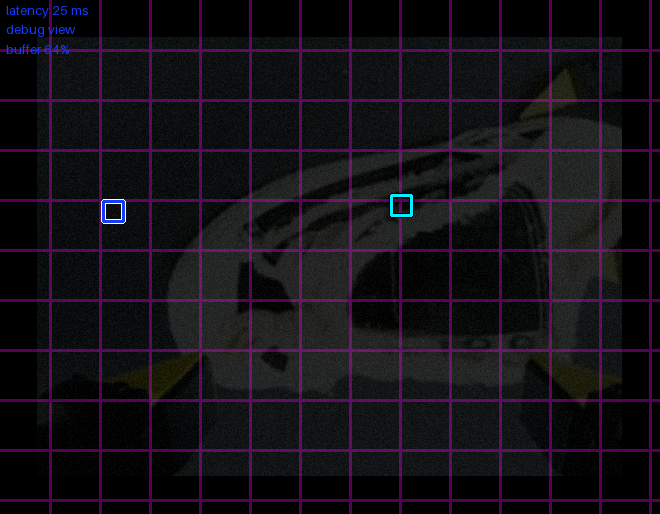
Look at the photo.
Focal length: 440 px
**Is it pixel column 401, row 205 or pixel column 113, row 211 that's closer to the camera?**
The nearer one is pixel column 401, row 205.

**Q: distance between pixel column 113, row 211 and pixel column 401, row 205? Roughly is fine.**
Roughly 17 cm.

